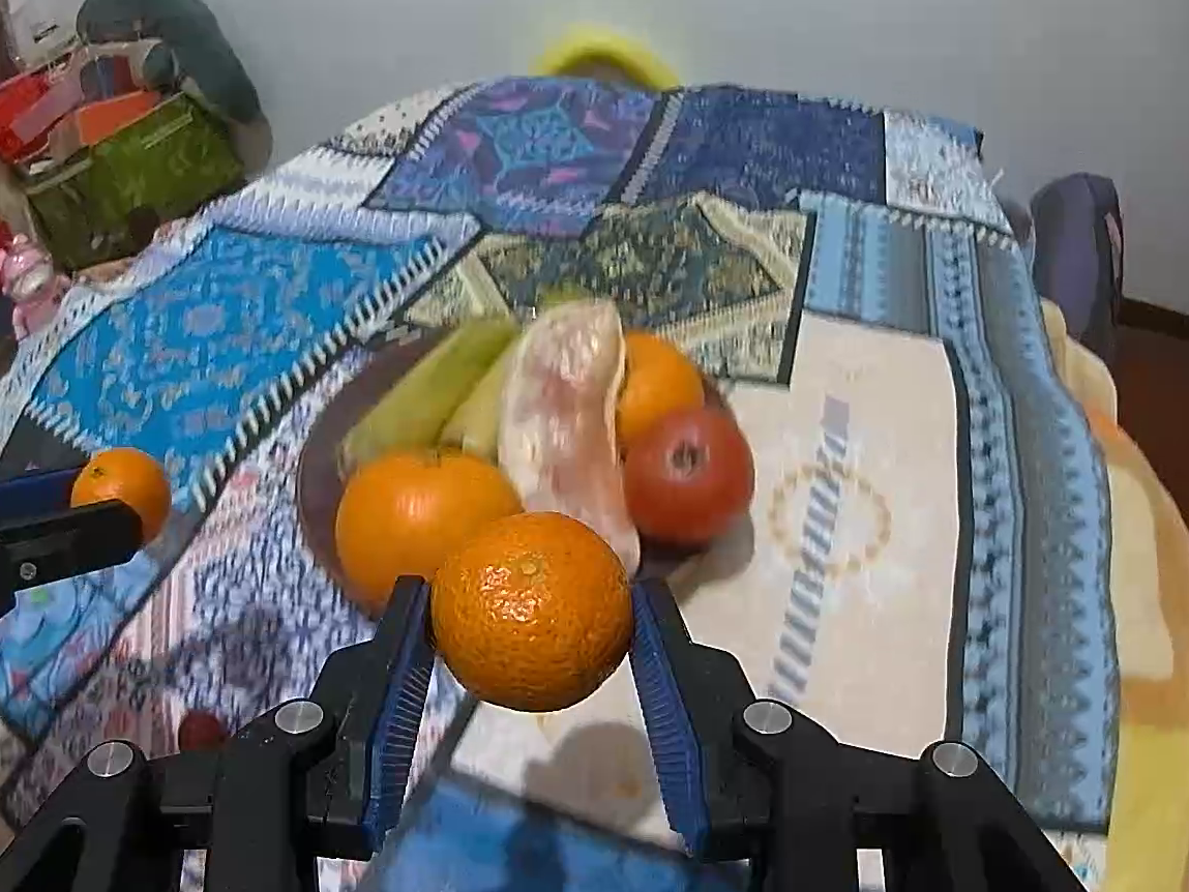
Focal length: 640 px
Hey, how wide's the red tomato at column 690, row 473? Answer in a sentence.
It measures about 0.046 m.
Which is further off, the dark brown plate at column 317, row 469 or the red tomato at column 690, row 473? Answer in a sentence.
The dark brown plate is farther.
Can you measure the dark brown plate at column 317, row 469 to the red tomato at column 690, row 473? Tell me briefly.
About 0.166 m.
